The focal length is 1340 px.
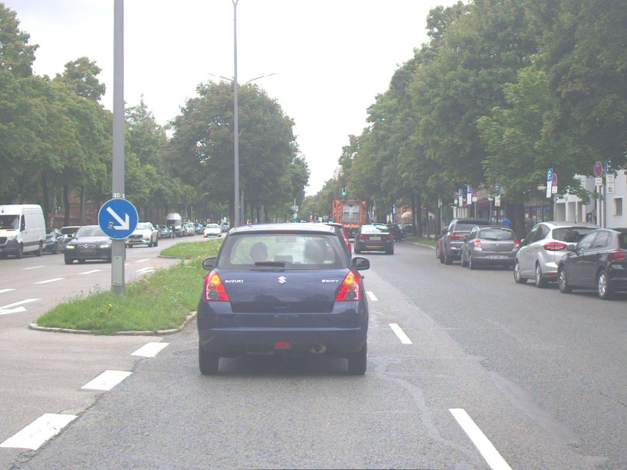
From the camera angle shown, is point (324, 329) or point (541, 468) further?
point (324, 329)

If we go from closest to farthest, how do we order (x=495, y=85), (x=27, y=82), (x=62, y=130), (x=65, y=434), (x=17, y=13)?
(x=65, y=434) → (x=495, y=85) → (x=27, y=82) → (x=17, y=13) → (x=62, y=130)

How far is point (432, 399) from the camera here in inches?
460

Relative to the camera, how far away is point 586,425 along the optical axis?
10180 mm

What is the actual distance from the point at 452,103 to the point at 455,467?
45.1 metres

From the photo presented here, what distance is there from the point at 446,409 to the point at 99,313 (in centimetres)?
800

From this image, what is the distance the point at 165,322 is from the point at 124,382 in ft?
17.8

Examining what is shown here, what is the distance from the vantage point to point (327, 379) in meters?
12.9

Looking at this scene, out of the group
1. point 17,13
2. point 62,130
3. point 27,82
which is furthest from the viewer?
point 62,130

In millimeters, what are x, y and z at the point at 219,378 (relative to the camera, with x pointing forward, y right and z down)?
(12919, -900, 1375)

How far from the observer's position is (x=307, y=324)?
12485mm

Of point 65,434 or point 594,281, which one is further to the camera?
point 594,281

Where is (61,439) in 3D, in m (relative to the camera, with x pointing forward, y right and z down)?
(9.46, -1.77, 1.43)

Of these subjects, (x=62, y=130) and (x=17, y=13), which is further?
(x=62, y=130)

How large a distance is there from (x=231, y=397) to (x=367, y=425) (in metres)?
2.15

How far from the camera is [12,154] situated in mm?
65037

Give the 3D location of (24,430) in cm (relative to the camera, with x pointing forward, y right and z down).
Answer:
(964, -207, 139)

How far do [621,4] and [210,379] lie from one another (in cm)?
1734

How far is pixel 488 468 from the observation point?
828cm

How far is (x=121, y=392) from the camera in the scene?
39.3ft

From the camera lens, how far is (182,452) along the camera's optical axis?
29.5 feet

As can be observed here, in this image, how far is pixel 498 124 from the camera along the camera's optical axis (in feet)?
157

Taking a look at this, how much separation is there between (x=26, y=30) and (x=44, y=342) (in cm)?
5823
